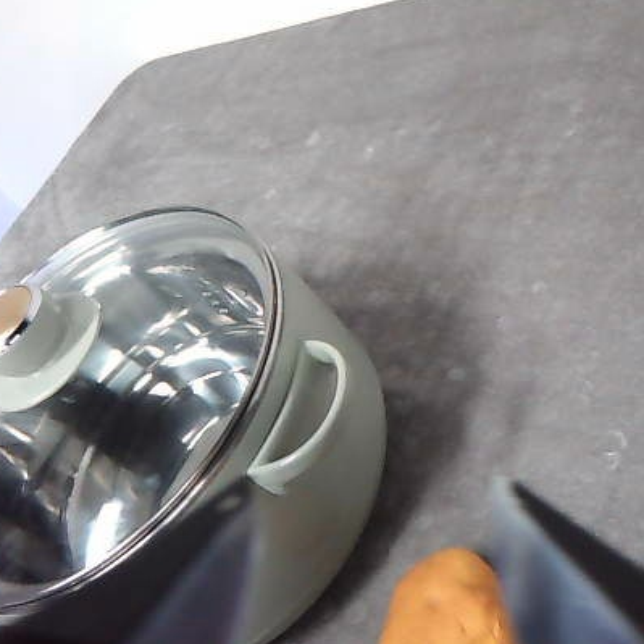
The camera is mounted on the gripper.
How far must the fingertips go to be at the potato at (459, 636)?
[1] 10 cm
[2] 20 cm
2
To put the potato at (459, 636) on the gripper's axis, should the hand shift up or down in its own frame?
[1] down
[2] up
1
